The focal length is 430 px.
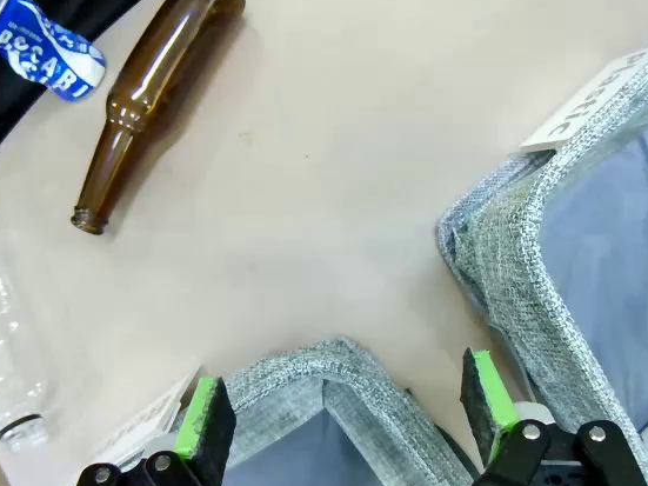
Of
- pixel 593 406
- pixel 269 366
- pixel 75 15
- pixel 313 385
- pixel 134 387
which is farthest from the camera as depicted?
pixel 75 15

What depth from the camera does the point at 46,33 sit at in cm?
23.8

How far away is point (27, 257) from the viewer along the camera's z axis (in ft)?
0.970

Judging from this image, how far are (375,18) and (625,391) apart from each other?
299mm

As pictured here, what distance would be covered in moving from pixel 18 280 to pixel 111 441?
0.519 feet

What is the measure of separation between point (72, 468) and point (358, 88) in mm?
358

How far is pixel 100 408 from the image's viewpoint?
0.267 meters

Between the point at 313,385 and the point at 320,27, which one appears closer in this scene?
the point at 313,385

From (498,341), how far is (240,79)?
0.792 ft

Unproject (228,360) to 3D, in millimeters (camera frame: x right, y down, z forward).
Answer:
(-60, 74, 257)

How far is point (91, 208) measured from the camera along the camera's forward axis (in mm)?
249

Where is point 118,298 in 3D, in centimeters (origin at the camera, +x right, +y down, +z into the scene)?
(-14.5, 3.8, 27.6)

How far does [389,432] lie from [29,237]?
0.316 m

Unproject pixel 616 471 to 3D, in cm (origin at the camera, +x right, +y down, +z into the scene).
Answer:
(6.6, 5.0, 6.9)

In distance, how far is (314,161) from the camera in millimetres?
265

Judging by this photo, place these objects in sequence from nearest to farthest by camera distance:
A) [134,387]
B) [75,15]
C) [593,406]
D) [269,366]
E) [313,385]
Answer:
[593,406] < [269,366] < [313,385] < [134,387] < [75,15]

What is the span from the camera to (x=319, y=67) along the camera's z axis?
0.899ft

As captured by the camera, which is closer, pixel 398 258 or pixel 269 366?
pixel 269 366

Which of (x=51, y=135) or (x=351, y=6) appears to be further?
(x=51, y=135)

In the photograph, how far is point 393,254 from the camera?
0.820ft

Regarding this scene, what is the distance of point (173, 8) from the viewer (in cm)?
24.2

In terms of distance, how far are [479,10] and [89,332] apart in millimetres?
367

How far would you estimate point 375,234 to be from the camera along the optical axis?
25.3cm
